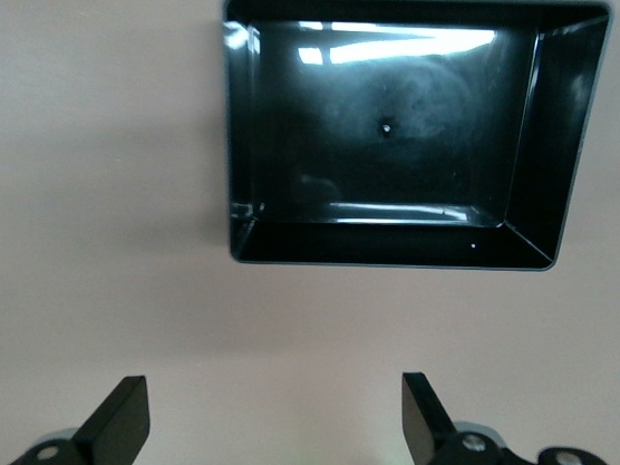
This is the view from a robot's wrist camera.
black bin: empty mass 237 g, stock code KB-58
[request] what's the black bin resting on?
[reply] It's resting on a plain, pale beige surface.
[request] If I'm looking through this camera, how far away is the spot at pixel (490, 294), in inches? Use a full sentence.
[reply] From the viewpoint of this photo, the spot at pixel (490, 294) is 21.5 inches away.
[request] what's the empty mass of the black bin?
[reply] The black bin's empty mass is 237 g.
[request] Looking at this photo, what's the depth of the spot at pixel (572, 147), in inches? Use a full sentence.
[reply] Measured from the camera, the spot at pixel (572, 147) is 15.8 inches away.
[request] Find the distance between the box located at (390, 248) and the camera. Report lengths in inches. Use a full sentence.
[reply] The camera depth at the box located at (390, 248) is 18.2 inches.
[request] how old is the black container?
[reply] Can't tell its age from the photo.
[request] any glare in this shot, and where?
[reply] Yes, bright reflections inside the black bin.
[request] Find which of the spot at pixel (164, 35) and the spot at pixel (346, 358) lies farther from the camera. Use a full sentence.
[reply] For the spot at pixel (164, 35) versus the spot at pixel (346, 358), the deeper object is the spot at pixel (346, 358).
